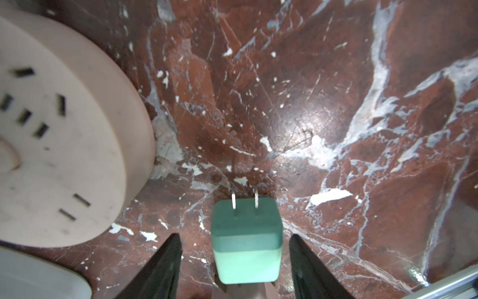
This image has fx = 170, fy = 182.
(1) How far away is the round socket at [65, 155] from the hand's fingertips? Answer in mm. Reply in plain English.
Solution: That's about 89 mm.
(2) Which way is the green plug at [246, 243] from the fingertips, left or right, and how far? Answer in mm. Reply in plain English.
Solution: My estimate is 5 mm right.
